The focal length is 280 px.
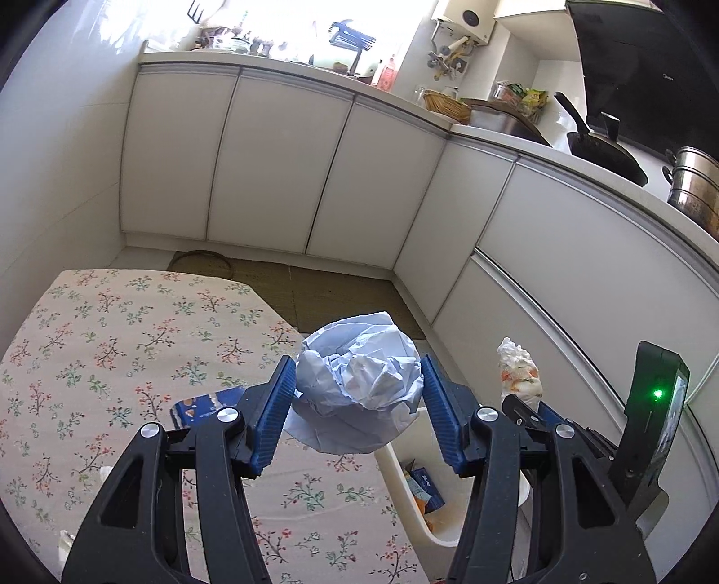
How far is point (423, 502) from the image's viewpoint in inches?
16.43

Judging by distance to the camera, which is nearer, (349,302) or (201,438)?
(201,438)

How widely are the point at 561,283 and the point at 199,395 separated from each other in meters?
0.72

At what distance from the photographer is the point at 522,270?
62.4 cm

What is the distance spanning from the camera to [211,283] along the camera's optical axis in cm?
47.2

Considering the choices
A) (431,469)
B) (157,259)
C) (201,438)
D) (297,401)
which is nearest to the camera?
(201,438)

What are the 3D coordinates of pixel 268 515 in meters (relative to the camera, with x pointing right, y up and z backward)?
(-0.094, -0.232, -0.209)

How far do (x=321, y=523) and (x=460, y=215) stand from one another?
0.90m

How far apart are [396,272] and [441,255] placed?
31.1 centimetres

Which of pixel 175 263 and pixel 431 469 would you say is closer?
pixel 431 469

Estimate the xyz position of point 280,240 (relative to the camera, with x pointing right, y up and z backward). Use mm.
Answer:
(-301, 205, -1024)

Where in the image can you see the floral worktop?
[113, 342]

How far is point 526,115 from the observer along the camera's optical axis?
1.03 metres

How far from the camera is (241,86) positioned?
25.40 inches

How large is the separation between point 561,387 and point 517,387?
1.427 feet

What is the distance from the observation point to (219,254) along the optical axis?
1.00 metres

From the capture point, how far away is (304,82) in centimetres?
69.6

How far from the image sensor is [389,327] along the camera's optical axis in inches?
5.61
